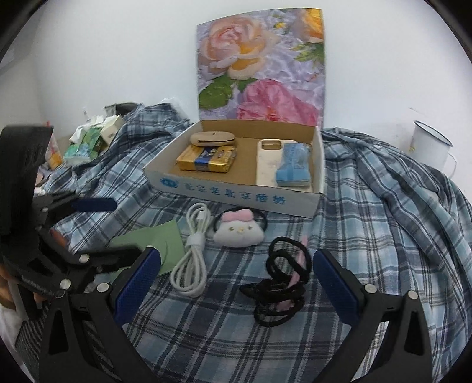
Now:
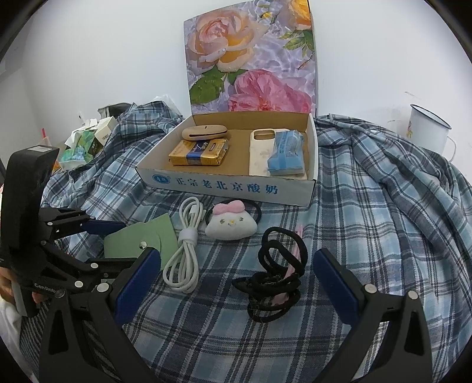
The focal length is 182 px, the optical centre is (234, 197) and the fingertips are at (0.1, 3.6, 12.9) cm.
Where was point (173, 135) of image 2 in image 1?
[182, 140]
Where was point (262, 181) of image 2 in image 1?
[270, 191]
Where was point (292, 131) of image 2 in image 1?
[300, 143]
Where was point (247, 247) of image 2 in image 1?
[253, 255]
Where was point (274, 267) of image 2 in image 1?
[279, 274]
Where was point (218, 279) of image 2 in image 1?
[224, 285]
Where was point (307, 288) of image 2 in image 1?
[310, 296]
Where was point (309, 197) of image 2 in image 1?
[314, 209]
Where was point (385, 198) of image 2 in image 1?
[385, 212]
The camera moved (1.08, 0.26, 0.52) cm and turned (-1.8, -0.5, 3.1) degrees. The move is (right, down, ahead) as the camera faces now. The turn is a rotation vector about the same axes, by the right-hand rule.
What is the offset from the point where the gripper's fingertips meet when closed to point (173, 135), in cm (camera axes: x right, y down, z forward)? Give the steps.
Same point in image 1: (182, 140)
Lens distortion: small
With the camera's turn undone = (182, 140) rotated by (1.8, 0.5, -3.1) degrees = (180, 137)
Shift in x = 180 - 173 = 7 px, too small to triangulate
Estimated depth ≈ 29.9 cm
Right of the camera ≈ -10.9 cm
Down from the camera ≈ -11.0 cm
Offset = (right, down, depth) - fingertips = (-10.9, -11.0, 29.9) - (0.1, 3.6, 12.9) = (-11.0, -14.6, 17.0) cm
Between the fingers? no
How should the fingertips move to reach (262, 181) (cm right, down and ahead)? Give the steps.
Same point in image 1: (270, 191)
Lens distortion: small
With the camera's turn undone = (270, 191) rotated by (1.8, 0.5, -3.1) degrees = (271, 183)
Shift in x = 271 - 262 = 9 px, too small to triangulate
Estimated depth ≈ 17.9 cm
Right of the camera = (x - centre x) · depth / focal length = (262 - 234) · 17.9 / 182 = 2.8 cm
Down from the camera = (y - centre y) · depth / focal length = (181 - 197) · 17.9 / 182 = -1.6 cm
Offset = (right, down, depth) - fingertips = (2.8, -1.6, 17.9) - (0.1, 3.6, 12.9) = (2.7, -5.2, 5.0) cm
Between the fingers? no
